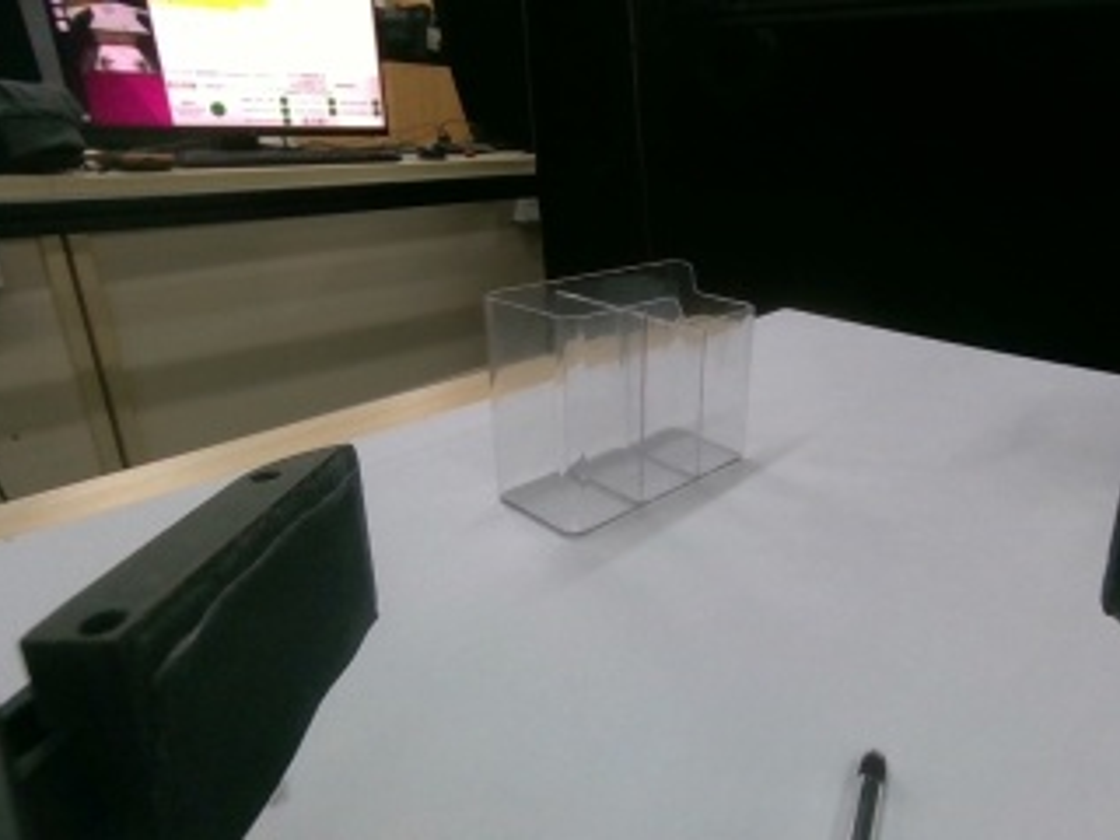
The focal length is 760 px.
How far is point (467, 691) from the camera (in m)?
0.246
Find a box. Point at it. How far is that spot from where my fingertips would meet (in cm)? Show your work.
Where the fingertips would meet: pixel (726, 471), depth ≈ 11.4 cm
Box: pixel (621, 390), depth ≈ 33.0 cm
Ahead = object depth - fingertip depth = 33.0 - 11.4 = 21.6 cm
Right of the fingertips ≈ -2.7 cm
Down from the fingertips ≈ -2.1 cm
Total distance = sqrt(ahead^2 + right^2 + down^2) = sqrt(21.6^2 + (-2.7)^2 + (-2.1)^2) = 21.9 cm
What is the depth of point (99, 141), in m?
1.449
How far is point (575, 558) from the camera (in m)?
0.321
